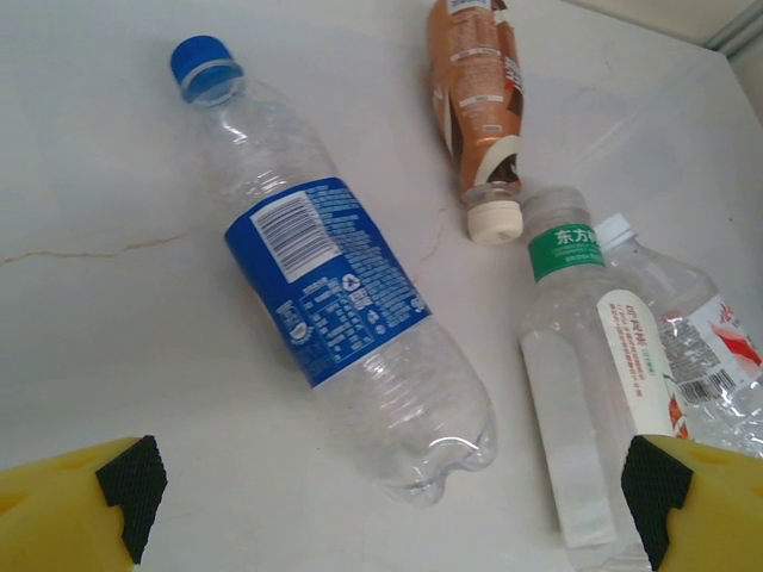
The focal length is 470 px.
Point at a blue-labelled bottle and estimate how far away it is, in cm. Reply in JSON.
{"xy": [407, 402], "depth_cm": 18.6}
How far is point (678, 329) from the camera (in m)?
0.260
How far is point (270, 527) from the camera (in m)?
0.192
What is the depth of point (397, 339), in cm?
18.9
